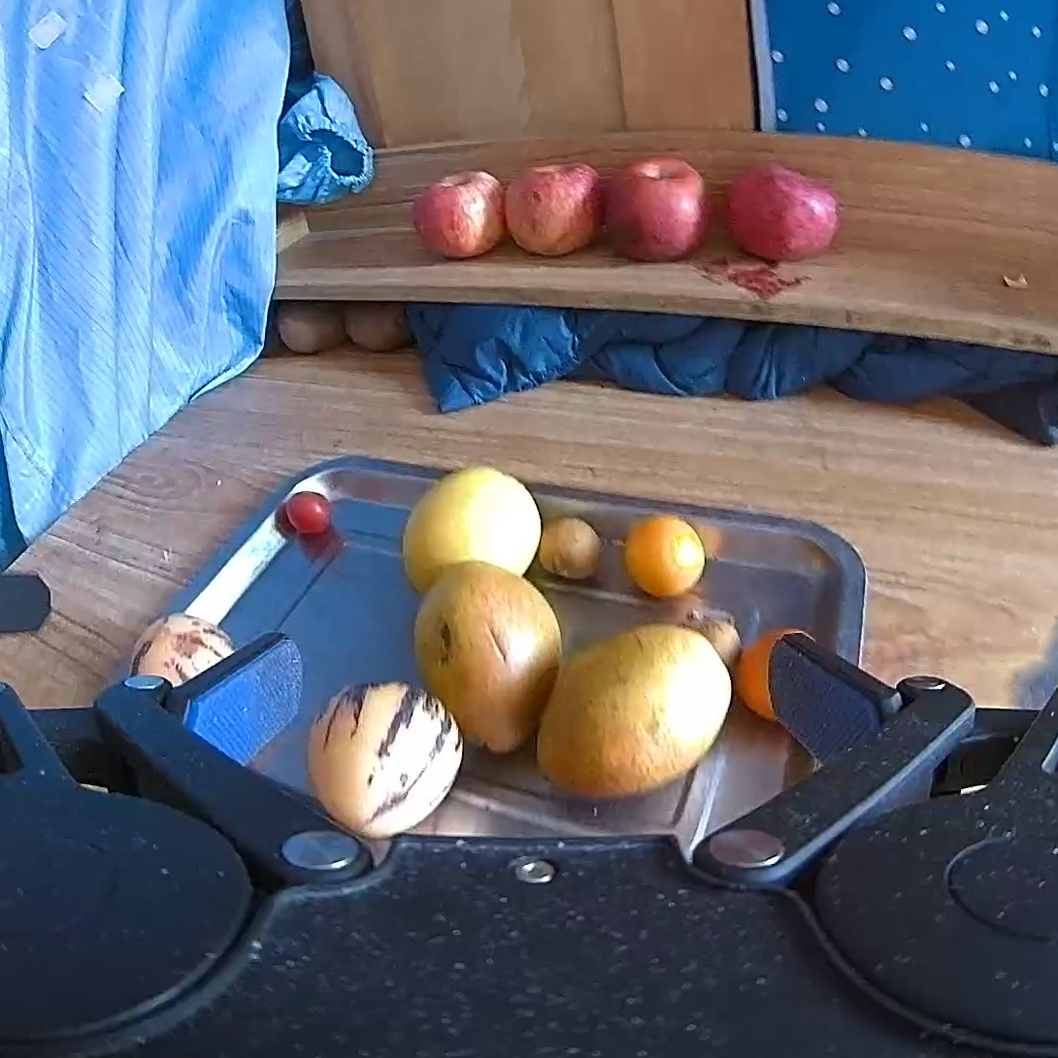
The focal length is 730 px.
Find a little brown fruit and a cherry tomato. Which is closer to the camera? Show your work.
Little brown fruit: pixel (571, 546), depth: about 31.1 cm
Cherry tomato: pixel (306, 512), depth: about 36.5 cm
Compare the depths: 31.1 < 36.5
Answer: little brown fruit
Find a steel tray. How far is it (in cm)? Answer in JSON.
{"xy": [818, 564], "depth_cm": 29.5}
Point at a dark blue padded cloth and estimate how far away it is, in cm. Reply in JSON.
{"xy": [721, 360], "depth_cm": 41.6}
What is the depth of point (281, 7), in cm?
47.9
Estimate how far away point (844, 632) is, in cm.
25.7
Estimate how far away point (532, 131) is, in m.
0.496
